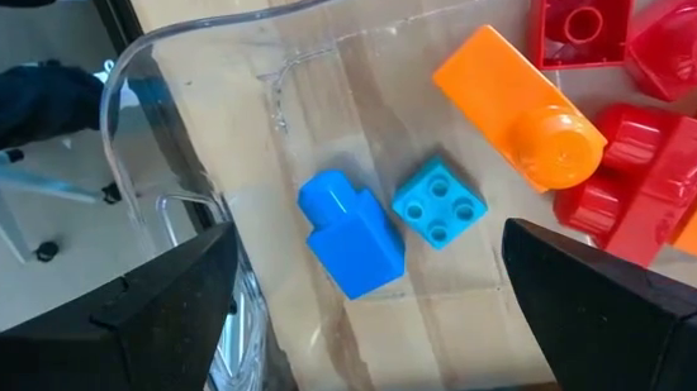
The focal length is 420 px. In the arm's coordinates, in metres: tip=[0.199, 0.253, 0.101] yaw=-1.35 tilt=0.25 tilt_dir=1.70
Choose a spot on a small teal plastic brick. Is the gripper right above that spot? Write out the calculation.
Small teal plastic brick: pixel (435, 203)
Where the gripper would land: (416, 141)
Error right in the image: about 0.012 m
Error up in the image: about -0.022 m
Image right, in the arm's axes = (cos(yaw), sin(yaw)) = (cos(-1.35), sin(-1.35)) = (0.219, -0.976)
Image up, in the arm's axes = (-sin(yaw), cos(yaw)) = (0.976, 0.219)
Move = error right * image right + error up * image up = 0.012 * (0.219, -0.976) + (-0.022) * (0.976, 0.219) = (-0.019, -0.017) m
Goal = tip + move = (0.199, 0.253) + (-0.019, -0.017) = (0.180, 0.236) m
Length of the move = sqrt((-0.019)^2 + (-0.017)^2) = 0.025 m
Lined up (within 0.02 m)? 0.025 >= 0.02, so no
